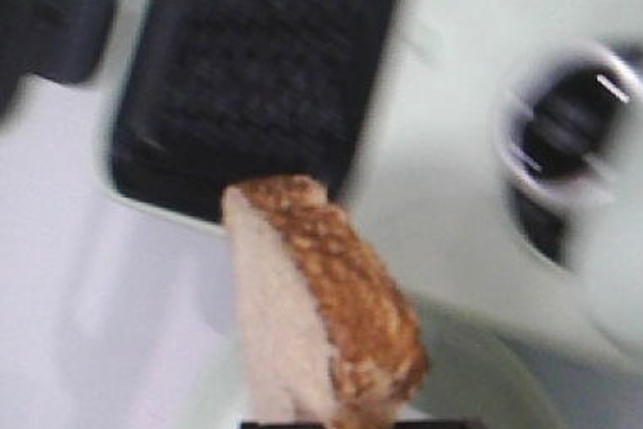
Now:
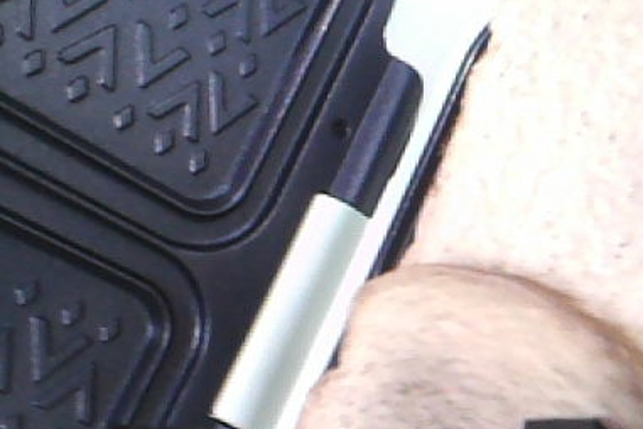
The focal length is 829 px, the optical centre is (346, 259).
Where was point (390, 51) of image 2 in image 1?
out of view
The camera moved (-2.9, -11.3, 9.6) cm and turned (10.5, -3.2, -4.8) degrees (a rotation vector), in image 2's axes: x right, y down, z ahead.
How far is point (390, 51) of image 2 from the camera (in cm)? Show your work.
Match in image 1: out of view, so can't triangulate
Depth ≈ 27.7 cm
